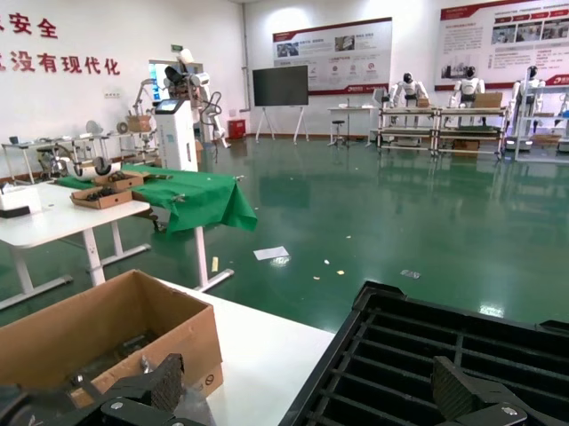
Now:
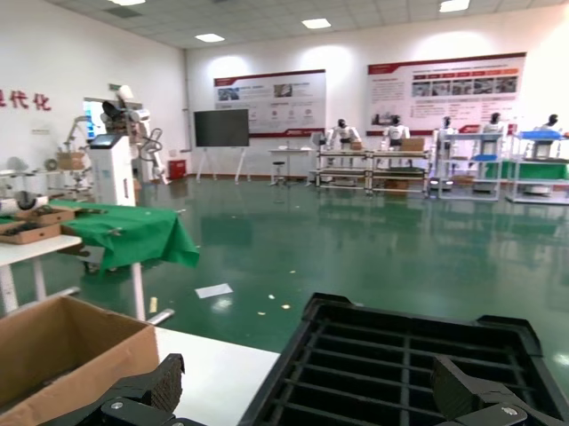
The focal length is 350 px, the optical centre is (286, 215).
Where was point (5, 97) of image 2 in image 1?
[81, 63]
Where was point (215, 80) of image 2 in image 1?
[274, 35]
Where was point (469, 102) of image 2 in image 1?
[563, 47]
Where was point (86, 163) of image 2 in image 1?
[153, 125]
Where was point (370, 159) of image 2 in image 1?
[437, 117]
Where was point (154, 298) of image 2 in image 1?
[215, 258]
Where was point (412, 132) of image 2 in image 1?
[488, 86]
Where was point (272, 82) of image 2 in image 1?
[333, 34]
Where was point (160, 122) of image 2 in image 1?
[219, 82]
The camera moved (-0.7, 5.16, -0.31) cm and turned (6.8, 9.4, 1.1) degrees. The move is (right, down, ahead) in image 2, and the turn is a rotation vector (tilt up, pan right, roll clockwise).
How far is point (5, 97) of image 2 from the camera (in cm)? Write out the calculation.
In image 1: (81, 63)
Lens distortion: small
Without the rotation = (81, 63) rotated by (-6.8, -9.4, -1.1) degrees = (4, 100)
Shift in y = 100 - 97 = 3 px, too small to triangulate
Estimated depth ~ 542.5 cm
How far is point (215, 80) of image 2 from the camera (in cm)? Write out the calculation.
In image 1: (274, 35)
Lens distortion: small
Without the rotation = (274, 35) rotated by (-6.8, -9.4, -1.1) degrees = (215, 83)
Shift in y = 83 - 80 = 3 px, too small to triangulate
Estimated depth ~ 757.3 cm
